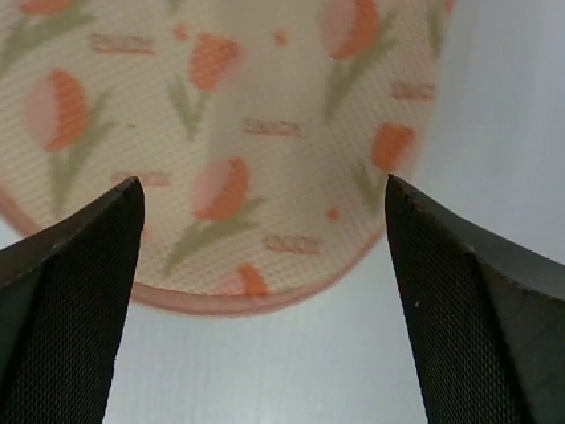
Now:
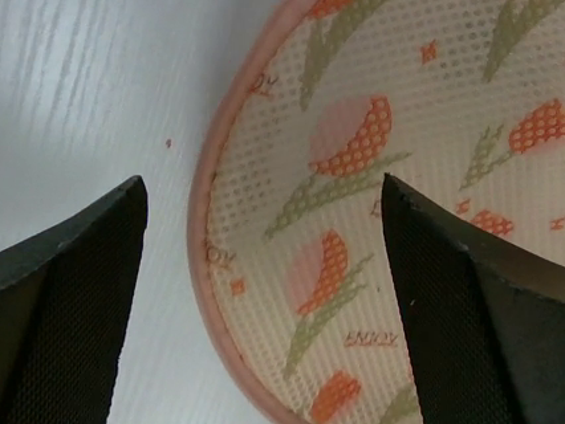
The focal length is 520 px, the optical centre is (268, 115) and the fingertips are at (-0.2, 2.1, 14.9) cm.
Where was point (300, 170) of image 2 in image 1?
[11, 14]
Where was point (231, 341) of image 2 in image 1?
out of view
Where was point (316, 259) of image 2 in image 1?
[49, 96]
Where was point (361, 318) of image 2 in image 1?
[124, 158]
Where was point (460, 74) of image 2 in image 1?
out of view
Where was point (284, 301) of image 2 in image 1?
[28, 138]
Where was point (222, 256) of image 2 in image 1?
out of view
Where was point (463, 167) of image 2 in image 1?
out of view
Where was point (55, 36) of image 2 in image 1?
out of view
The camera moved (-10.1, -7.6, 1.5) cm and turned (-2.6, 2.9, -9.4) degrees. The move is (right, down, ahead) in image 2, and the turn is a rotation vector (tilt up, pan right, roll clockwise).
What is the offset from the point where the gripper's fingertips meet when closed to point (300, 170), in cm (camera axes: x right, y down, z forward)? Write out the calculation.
Match in image 1: (11, 14)
Lens distortion: small
Without the rotation = (11, 14) rotated by (2.6, -2.9, 9.4) degrees = (-3, -58)
Parallax in x = -3 - 300 = -303 px
Pixels from centre = -3 - 268 = -271 px
Depth = (focal length * move right - pixels from centre * move ahead) / parallax = (520 * (-10.1) - (-271) * 1.5) / (-303) = (-5252 - (-406.5)) / (-303) = -4845.5 / (-303) = 16.0 cm
Right of the camera = (x - centre x) * depth / focal length = (300 - 268) * 16.0 / 520 = 1.0 cm
Down from the camera = (y - centre y) * depth / focal length = (170 - 115) * 16.0 / 520 = 1.7 cm
From the fingertips = (right, down, depth) - fingertips = (1.0, 1.7, 16.0) - (-0.2, 2.1, 14.9) = (1.2, -0.4, 1.1) cm
Between the fingers? maybe
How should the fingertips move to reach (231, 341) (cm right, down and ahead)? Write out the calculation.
Match in image 1: out of view, so can't triangulate
Depth by eye ≈ 17.7 cm
Right of the camera = (x - centre x) * depth / focal length = (231 - 268) * 17.7 / 520 = -1.3 cm
Down from the camera = (y - centre y) * depth / focal length = (341 - 115) * 17.7 / 520 = 7.7 cm
From the fingertips = (right, down, depth) - fingertips = (-1.3, 7.7, 17.7) - (-0.2, 2.1, 14.9) = (-1.1, 5.6, 2.8) cm
Between the fingers? no
